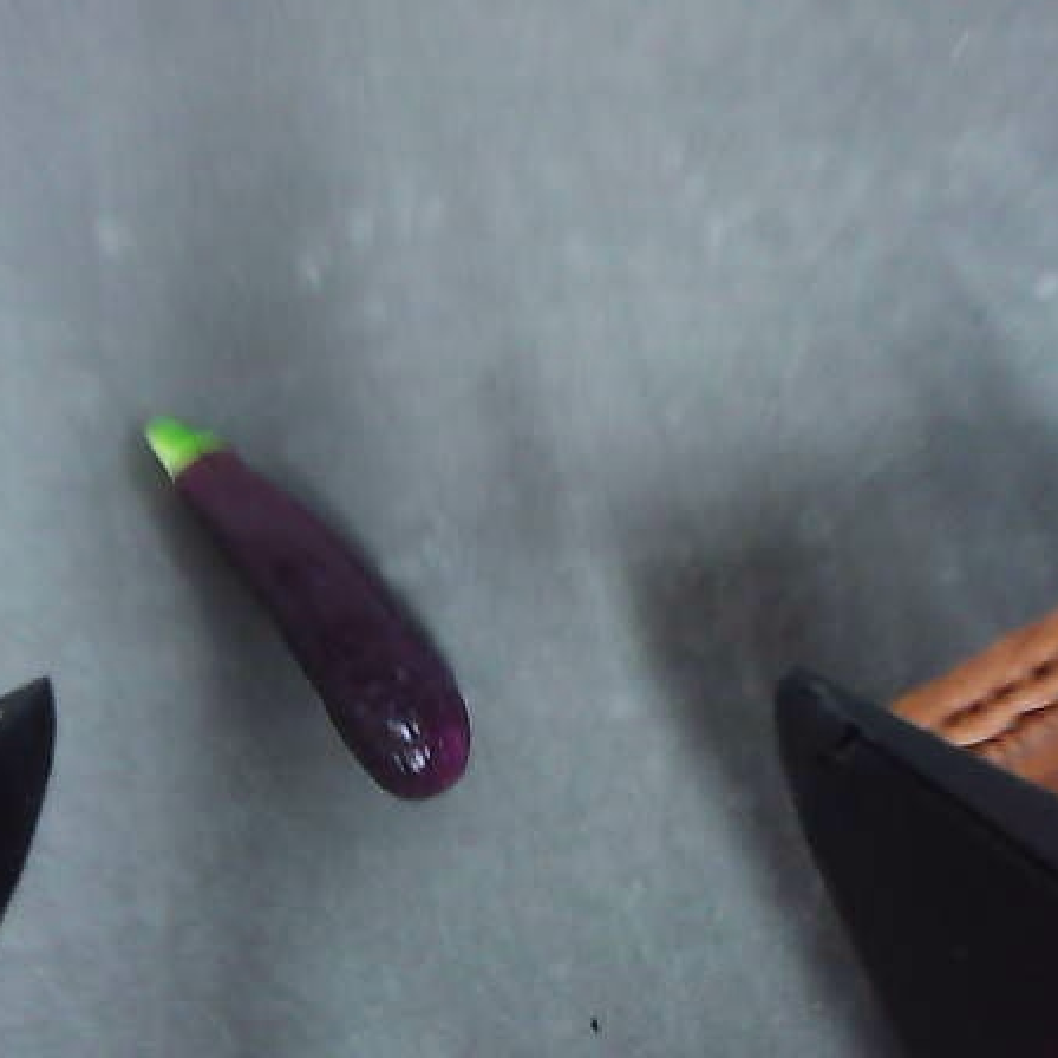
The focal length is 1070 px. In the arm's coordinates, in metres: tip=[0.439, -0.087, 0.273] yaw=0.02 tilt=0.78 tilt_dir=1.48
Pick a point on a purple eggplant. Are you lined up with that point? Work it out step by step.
Purple eggplant: pixel (383, 681)
Spot straight below the gripper: (342, 873)
Gap right in the picture ≈ 0.010 m
Gap up in the picture ≈ 0.058 m
Picture right, in the arm's axes = (cos(yaw), sin(yaw)) = (cos(0.02), sin(0.02)) = (1.000, 0.020)
Picture up, in the arm's axes = (-sin(yaw), cos(yaw)) = (-0.020, 1.000)
Move = gap right · picture right + gap up · picture up = 0.010 · (1.000, 0.020) + 0.058 · (-0.020, 1.000) = (0.009, 0.058) m
New position = tip + move = (0.439, -0.087) + (0.009, 0.058) = (0.448, -0.029) m
Length of the move = √(0.009² + 0.058²) = 0.059 m
Lined up (within 0.02 m)? 0.059 ≥ 0.02, so no
